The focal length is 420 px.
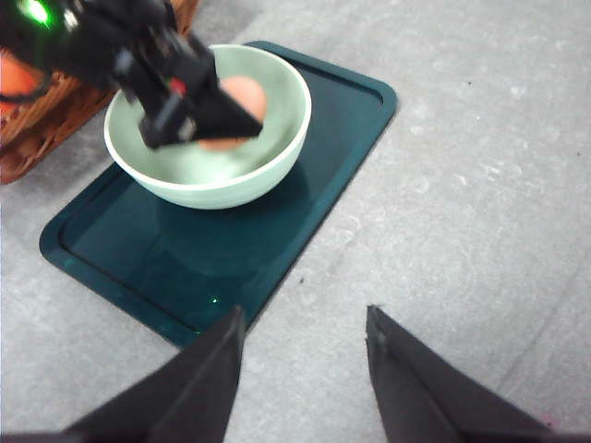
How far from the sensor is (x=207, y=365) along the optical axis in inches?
3.51

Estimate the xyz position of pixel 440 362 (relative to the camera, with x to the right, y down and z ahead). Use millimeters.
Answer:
(29, 31, 91)

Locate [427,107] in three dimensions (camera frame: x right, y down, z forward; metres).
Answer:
(0.105, -0.096, 0.356)

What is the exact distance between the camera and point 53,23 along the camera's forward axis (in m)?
0.194

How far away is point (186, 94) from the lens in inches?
9.10

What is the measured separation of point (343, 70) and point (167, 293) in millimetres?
242

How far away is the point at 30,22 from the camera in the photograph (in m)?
0.192

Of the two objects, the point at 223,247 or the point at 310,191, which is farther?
the point at 310,191

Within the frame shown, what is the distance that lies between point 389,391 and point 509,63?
380mm

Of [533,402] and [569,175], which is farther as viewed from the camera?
[569,175]

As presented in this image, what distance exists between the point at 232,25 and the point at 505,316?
14.39 inches

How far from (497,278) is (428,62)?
21.8 centimetres

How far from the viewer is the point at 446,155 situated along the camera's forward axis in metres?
0.327

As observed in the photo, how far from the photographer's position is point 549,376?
0.238 metres

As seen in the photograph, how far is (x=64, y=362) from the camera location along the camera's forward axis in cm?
24.8

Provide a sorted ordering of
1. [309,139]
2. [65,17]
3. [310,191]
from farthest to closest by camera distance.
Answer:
[309,139]
[310,191]
[65,17]

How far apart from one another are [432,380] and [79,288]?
257 mm

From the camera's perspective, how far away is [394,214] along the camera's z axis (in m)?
0.299

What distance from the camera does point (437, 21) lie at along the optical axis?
42.2 centimetres

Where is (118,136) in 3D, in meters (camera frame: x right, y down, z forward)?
(-0.116, -0.053, 0.263)

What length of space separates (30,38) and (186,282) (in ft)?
0.510

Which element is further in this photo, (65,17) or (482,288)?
(482,288)

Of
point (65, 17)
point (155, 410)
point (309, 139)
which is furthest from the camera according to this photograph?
point (309, 139)
